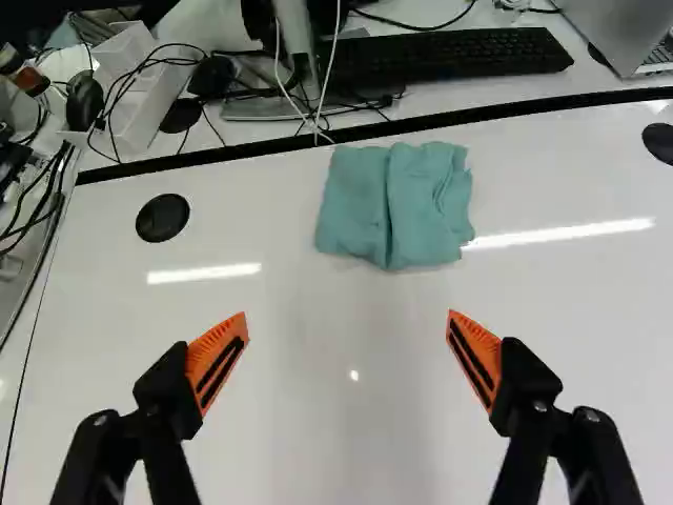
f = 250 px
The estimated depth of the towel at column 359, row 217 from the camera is 0.352 m.
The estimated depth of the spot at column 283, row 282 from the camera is 0.351 m.
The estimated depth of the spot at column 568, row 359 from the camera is 0.289 m.
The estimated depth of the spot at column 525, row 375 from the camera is 0.109 m.
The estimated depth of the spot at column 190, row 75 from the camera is 0.491 m.
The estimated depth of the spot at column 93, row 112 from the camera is 0.428 m.
